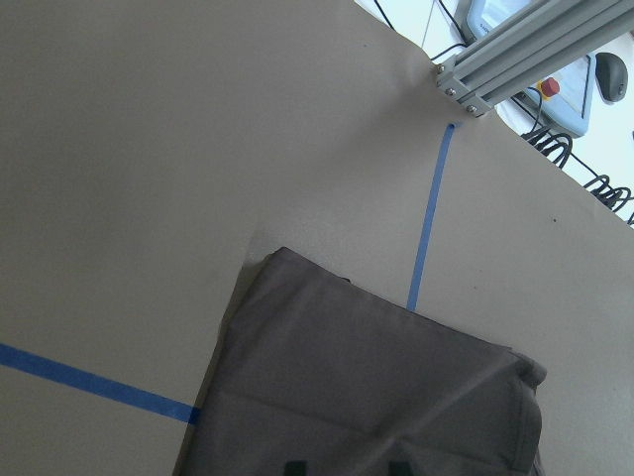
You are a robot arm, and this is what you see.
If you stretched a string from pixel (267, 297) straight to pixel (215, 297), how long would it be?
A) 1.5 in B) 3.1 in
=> A) 1.5 in
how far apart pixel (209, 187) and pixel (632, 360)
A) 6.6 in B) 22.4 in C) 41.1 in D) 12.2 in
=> B) 22.4 in
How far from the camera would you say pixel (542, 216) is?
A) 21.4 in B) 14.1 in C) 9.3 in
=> A) 21.4 in
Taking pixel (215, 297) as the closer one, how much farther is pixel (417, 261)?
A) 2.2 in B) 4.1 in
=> B) 4.1 in
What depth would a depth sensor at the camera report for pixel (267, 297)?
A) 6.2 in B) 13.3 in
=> B) 13.3 in
